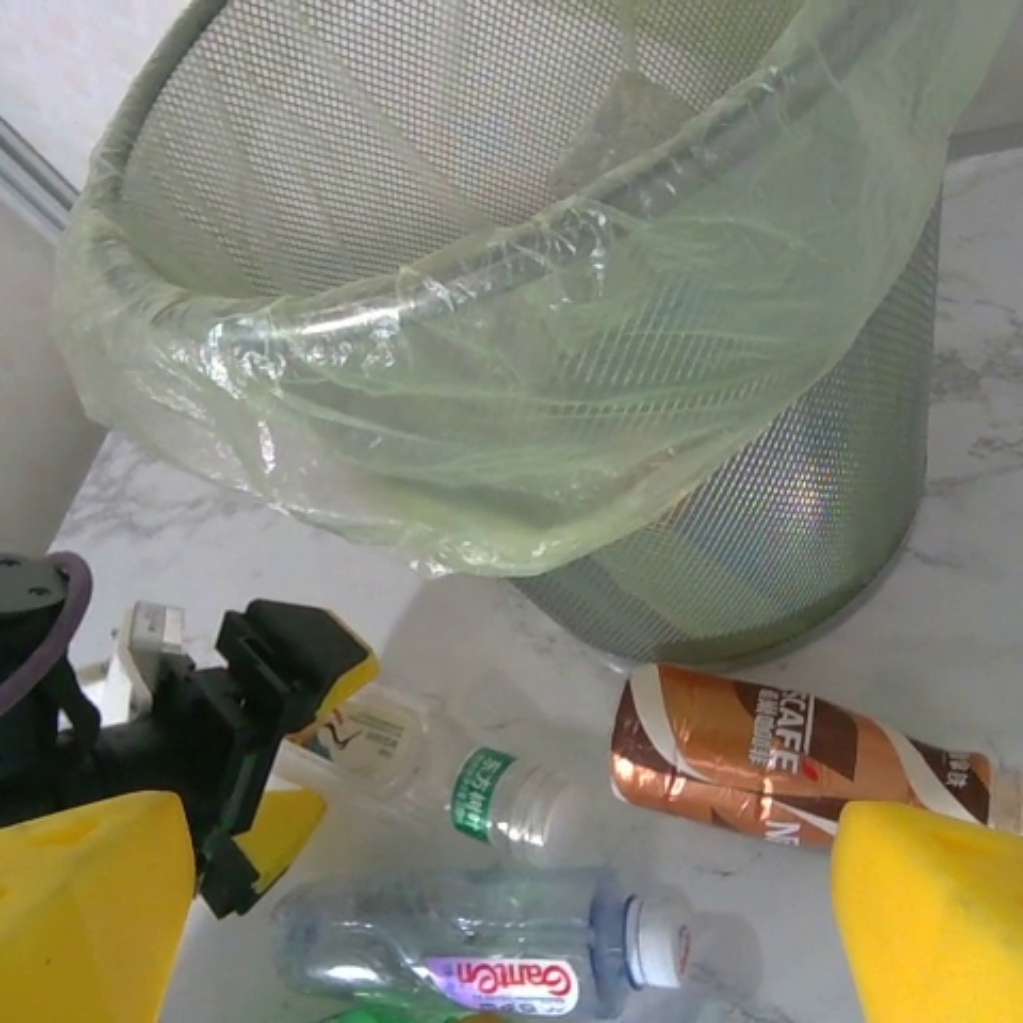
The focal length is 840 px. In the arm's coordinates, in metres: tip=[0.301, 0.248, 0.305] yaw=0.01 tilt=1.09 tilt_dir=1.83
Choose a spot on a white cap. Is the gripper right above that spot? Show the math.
White cap: at (661, 940)
Spot straight below the gripper: (848, 1019)
Offset right in the image ≈ -0.056 m
Offset up in the image ≈ 0.025 m
Image right, in the arm's axes = (cos(yaw), sin(yaw)) = (cos(0.01), sin(0.01)) = (1.000, 0.010)
Image up, in the arm's axes = (-sin(yaw), cos(yaw)) = (-0.010, 1.000)
Move = offset right · image right + offset up · image up = -0.056 · (1.000, 0.010) + 0.025 · (-0.010, 1.000) = (-0.056, 0.024) m
Goal = tip + move = (0.301, 0.248) + (-0.056, 0.024) = (0.245, 0.272) m
Length of the move = √((-0.056)² + 0.024²) = 0.061 m
Lined up (within 0.02 m)? 0.061 ≥ 0.02, so no
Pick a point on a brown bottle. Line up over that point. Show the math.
Brown bottle: at (796, 757)
Spot straight below the gripper: (848, 1019)
Offset right in the image ≈ 0.006 m (measured in the arm's xy plane; from this camera angle, the point appears left of the landing spot)
Offset up in the image ≈ 0.080 m
Image right, in the arm's axes = (cos(yaw), sin(yaw)) = (cos(0.01), sin(0.01)) = (1.000, 0.010)
Image up, in the arm's axes = (-sin(yaw), cos(yaw)) = (-0.010, 1.000)
Move = offset right · image right + offset up · image up = 0.006 · (1.000, 0.010) + 0.080 · (-0.010, 1.000) = (0.005, 0.080) m
Goal = tip + move = (0.301, 0.248) + (0.005, 0.080) = (0.306, 0.328) m
Length of the move = √(0.005² + 0.080²) = 0.080 m
Lined up before the move (within 0.02 m)? 0.080 ≥ 0.02, so no
